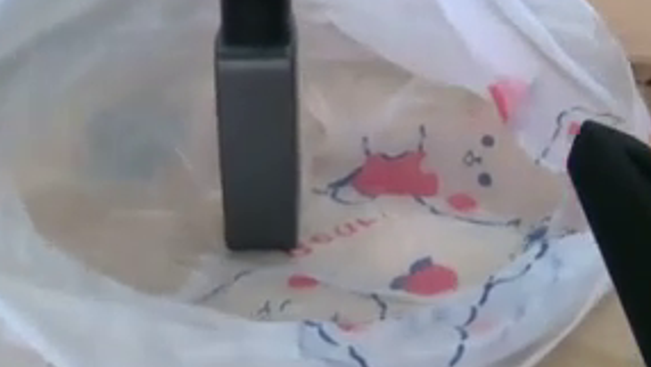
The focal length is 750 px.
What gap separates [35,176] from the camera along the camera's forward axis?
0.327 meters

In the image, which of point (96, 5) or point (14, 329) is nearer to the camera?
point (14, 329)

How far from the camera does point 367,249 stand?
1.178 feet

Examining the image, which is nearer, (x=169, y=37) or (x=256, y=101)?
(x=256, y=101)

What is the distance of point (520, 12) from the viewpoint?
389 mm

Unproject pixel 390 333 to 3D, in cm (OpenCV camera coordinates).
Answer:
(2.3, 5.4, 27.4)

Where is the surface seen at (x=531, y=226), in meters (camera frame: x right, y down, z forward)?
(0.094, 0.020, 0.361)

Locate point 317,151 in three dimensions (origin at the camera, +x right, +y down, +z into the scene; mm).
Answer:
(-6, -19, 440)

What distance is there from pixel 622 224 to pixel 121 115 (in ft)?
1.023

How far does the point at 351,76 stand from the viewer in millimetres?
429

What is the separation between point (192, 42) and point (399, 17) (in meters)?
0.111

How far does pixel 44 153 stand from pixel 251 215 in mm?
101

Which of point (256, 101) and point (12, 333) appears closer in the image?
point (12, 333)

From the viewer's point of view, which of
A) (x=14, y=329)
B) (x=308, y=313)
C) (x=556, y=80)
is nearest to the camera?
(x=14, y=329)

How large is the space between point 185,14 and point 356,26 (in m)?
0.095

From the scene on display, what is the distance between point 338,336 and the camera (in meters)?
0.277

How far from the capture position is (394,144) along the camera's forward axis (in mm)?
431

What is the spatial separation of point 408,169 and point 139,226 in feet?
0.493

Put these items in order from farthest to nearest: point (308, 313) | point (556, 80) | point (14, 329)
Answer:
point (556, 80) > point (308, 313) > point (14, 329)

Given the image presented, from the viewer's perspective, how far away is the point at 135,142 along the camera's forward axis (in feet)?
1.288

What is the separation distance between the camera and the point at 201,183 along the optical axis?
0.408 meters

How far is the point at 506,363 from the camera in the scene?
0.867 feet

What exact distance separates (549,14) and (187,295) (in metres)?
0.225
